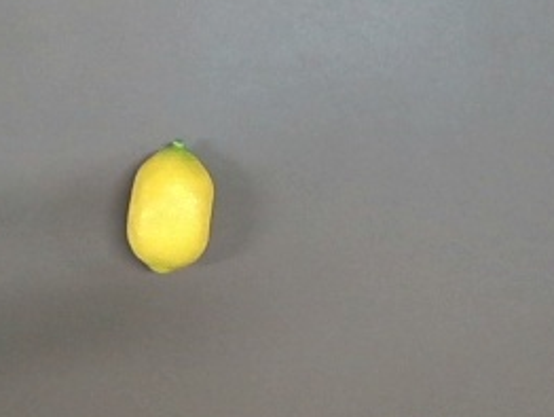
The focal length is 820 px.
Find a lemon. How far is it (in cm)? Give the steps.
Pixel: (174, 187)
Edges: (163, 272), (178, 140)
Apparent size = √((178 - 163)² + (272 - 140)²) = 133 px
Actual size ≈ 9.3 cm
Depth = focal length · actual size / apparent size = 820 · 9.3 / 133 = 57.3 cm
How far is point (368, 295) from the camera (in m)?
0.613
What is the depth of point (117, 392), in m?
0.619
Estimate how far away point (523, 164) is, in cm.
60.6
